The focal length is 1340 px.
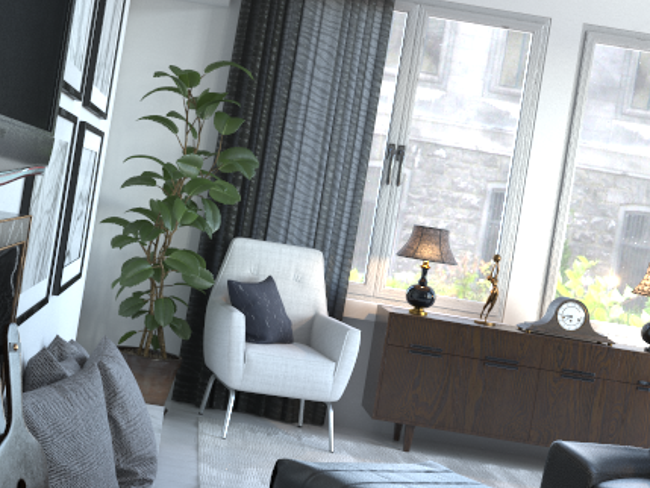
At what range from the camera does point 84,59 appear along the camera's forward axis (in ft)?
11.7

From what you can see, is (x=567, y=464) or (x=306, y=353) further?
(x=306, y=353)

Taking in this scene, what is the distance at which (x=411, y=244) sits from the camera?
6097 millimetres

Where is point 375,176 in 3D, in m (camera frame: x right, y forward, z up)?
(0.24, 6.50, 0.33)

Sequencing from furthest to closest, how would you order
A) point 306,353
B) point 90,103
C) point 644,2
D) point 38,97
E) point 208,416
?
1. point 644,2
2. point 208,416
3. point 306,353
4. point 90,103
5. point 38,97

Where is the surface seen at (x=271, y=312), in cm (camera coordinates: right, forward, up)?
(-23, 584, -30)

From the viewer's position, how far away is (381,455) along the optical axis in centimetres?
587

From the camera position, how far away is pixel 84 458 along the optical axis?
3217 millimetres

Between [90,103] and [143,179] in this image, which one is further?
[143,179]

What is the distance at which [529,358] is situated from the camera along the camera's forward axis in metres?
6.08

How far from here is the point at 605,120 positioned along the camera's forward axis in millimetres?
6593

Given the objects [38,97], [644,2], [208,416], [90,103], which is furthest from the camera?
[644,2]

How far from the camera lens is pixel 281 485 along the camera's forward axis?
3.42m

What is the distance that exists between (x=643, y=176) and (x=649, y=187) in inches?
2.3

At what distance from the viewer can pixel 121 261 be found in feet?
20.9

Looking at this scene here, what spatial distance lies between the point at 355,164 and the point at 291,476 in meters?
3.12

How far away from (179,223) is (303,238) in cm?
83

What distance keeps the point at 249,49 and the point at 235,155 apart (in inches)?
27.3

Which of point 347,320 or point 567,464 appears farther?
point 347,320

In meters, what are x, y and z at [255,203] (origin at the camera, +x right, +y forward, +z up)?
(-0.33, 6.32, 0.19)

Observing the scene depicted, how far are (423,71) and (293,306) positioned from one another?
1316 mm

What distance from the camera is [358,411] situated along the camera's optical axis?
652cm

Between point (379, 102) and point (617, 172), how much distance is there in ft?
3.91
